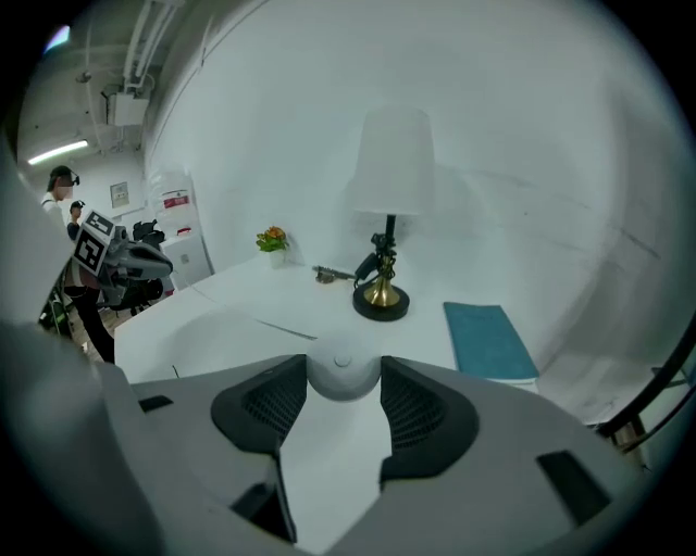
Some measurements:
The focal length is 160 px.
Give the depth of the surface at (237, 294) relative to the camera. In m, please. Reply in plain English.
It's 0.421 m away.
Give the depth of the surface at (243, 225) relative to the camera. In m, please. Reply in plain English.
It's 0.686 m away.
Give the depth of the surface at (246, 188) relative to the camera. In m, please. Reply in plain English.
It's 0.589 m away.
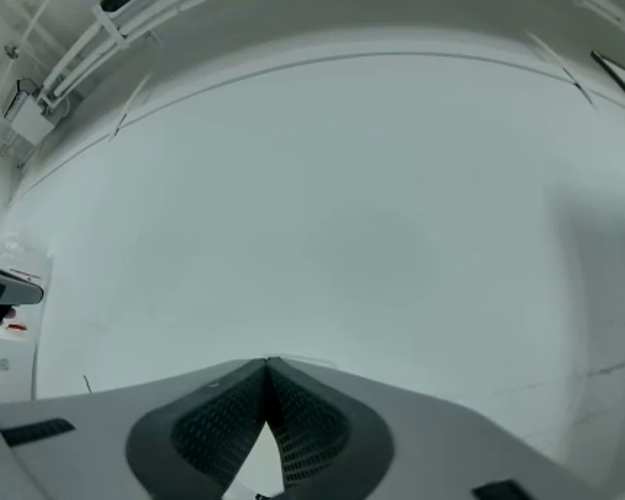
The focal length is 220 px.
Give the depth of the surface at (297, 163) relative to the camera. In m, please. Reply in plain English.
It's 0.589 m away.
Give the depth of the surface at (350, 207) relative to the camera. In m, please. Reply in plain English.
It's 0.513 m away.
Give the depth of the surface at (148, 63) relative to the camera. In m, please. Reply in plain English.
It's 1.425 m away.
